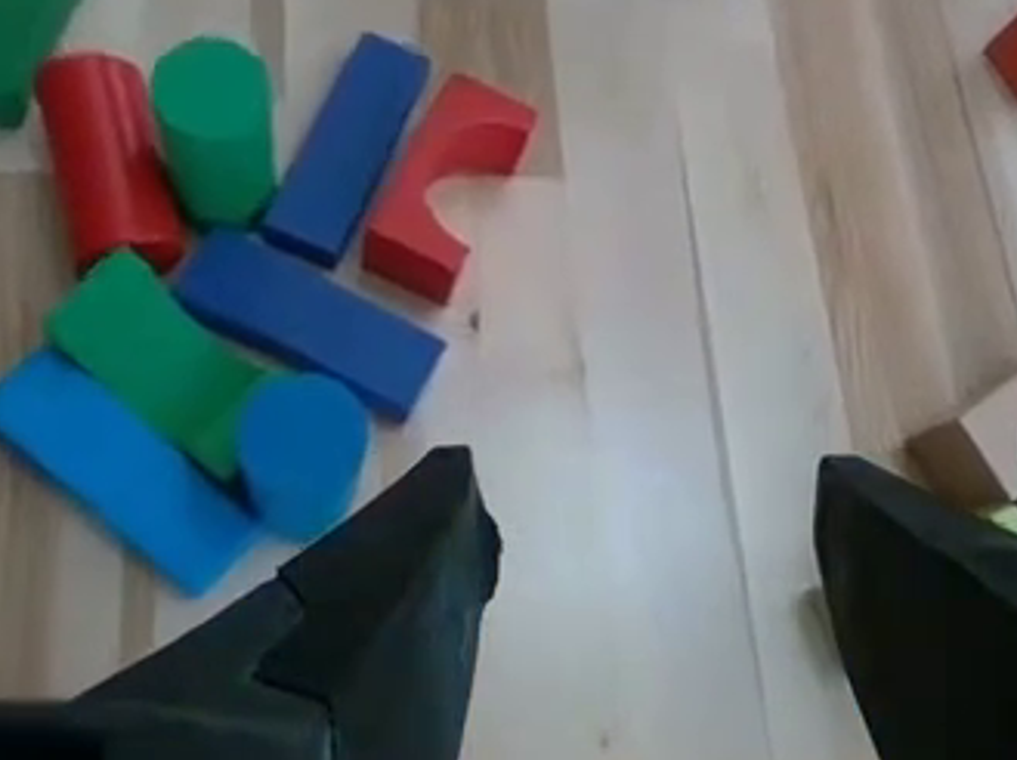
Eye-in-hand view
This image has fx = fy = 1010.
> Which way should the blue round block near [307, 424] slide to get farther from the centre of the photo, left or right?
left
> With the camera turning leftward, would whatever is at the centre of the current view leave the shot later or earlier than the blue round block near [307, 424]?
earlier
